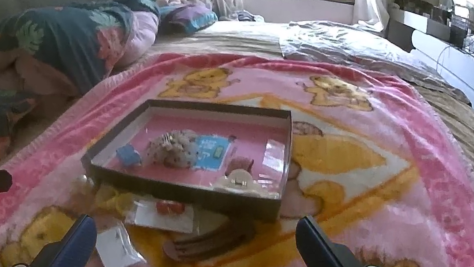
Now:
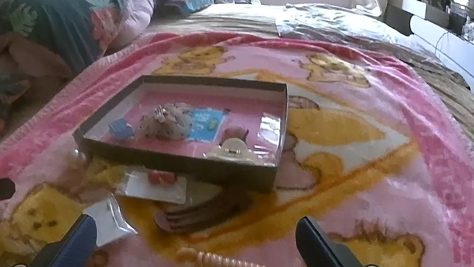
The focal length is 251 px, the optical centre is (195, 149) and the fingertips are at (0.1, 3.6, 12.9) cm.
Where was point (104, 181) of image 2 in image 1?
[113, 208]
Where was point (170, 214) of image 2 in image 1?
[178, 244]
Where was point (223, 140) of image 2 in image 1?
[229, 170]
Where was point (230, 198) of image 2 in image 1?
[236, 228]
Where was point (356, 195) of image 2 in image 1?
[356, 223]
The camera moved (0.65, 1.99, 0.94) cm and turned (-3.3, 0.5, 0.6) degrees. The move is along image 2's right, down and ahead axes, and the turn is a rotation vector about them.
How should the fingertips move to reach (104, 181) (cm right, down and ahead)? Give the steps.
Match in image 1: (113, 208)
Lens distortion: too large to triangulate
Estimated depth ≈ 31.1 cm
Right of the camera ≈ -12.0 cm
Down from the camera ≈ 4.1 cm
From the fingertips = (right, down, depth) − fingertips = (-12.0, 4.1, 31.1) − (0.1, 3.6, 12.9) = (-12.1, 0.5, 18.2) cm
Between the fingers? no
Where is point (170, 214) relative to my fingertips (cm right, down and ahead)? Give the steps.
Match in image 1: (178, 244)
Lens distortion: too large to triangulate
Estimated depth ≈ 26.1 cm
Right of the camera ≈ -2.7 cm
Down from the camera ≈ 7.0 cm
From the fingertips = (right, down, depth) − fingertips = (-2.7, 7.0, 26.1) − (0.1, 3.6, 12.9) = (-2.8, 3.4, 13.2) cm
Between the fingers? no
